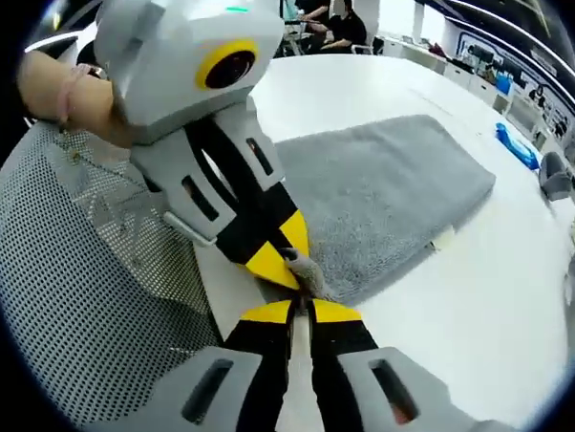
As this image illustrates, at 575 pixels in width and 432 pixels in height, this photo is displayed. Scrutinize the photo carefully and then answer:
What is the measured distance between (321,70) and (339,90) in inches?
7.31

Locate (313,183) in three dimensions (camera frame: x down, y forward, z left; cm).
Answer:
(-3.2, 19.3, -2.5)

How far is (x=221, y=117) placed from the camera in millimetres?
107

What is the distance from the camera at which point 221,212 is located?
105mm

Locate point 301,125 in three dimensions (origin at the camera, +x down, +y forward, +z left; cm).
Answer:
(-13.3, 27.7, -2.0)

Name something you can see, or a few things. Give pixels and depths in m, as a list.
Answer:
- small white tag (445, 240): 0.157 m
- towel (380, 197): 0.175 m

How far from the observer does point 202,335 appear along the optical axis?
0.419 feet

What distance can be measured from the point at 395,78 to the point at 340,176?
0.540 metres

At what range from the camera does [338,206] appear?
0.568 feet

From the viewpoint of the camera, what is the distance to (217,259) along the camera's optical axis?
168 millimetres

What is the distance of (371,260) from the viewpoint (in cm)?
14.2

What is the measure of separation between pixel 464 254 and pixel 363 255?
0.405 feet

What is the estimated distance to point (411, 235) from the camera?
149mm

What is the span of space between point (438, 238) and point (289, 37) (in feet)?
7.574

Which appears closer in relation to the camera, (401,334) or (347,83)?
(401,334)

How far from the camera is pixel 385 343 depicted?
116 millimetres

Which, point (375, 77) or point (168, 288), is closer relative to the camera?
point (168, 288)

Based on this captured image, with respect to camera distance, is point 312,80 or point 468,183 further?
point 312,80
